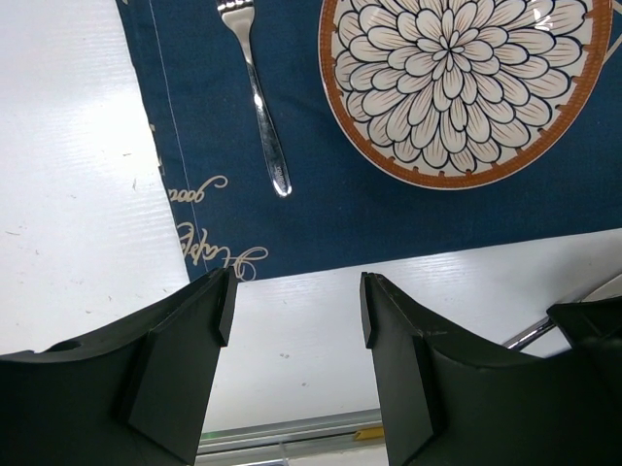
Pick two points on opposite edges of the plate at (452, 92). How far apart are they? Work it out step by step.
Actual size: about 19.4 cm
Edge pixels: (327, 94), (589, 94)
Apparent size = 589 - 327 = 262 px
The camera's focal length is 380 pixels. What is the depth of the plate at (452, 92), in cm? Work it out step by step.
Depth = focal length * actual size / apparent size = 380 * 19.4 / 262 = 28.1 cm
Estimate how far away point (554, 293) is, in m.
0.374
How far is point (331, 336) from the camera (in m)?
0.377
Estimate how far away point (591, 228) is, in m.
0.350
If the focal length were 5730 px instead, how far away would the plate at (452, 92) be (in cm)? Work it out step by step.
Depth = focal length * actual size / apparent size = 5730 * 19.4 / 262 = 424.3 cm
